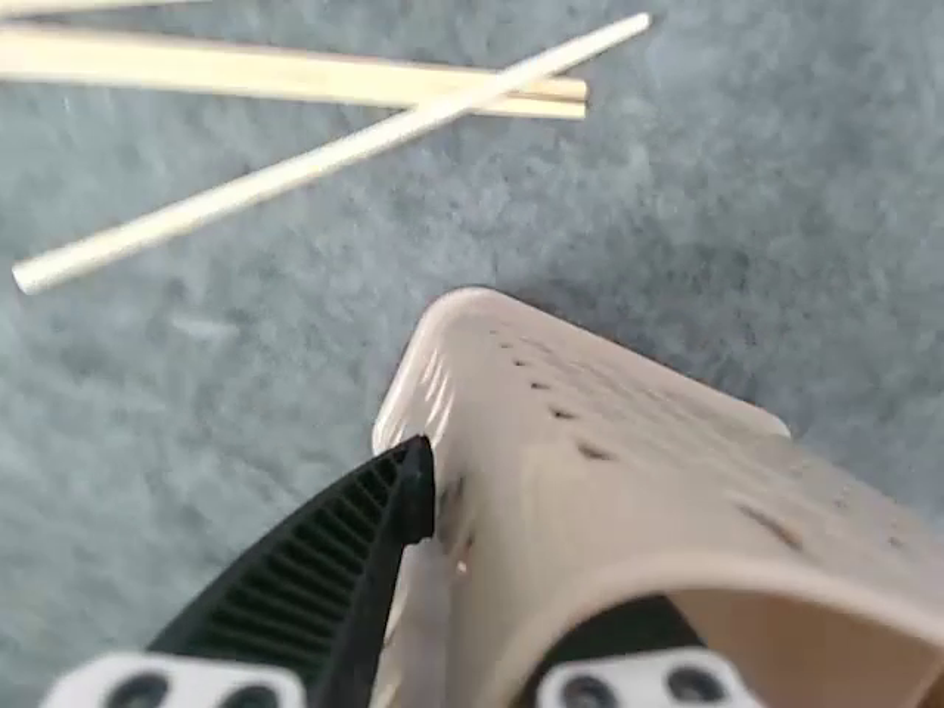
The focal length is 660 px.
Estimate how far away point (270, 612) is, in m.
0.09
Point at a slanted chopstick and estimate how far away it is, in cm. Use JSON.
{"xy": [323, 155], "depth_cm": 19.6}
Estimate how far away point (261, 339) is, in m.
0.21
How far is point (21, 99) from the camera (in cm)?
18.3
